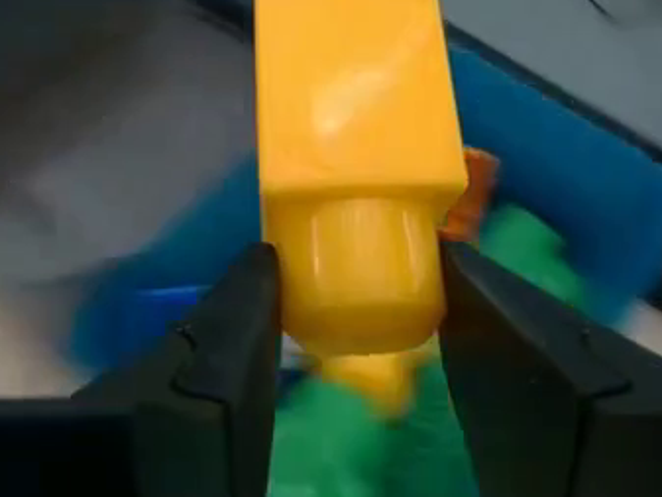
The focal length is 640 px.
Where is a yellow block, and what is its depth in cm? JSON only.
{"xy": [348, 138], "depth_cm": 9.1}
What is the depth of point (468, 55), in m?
0.250
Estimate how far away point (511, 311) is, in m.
0.077
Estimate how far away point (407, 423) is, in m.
0.175
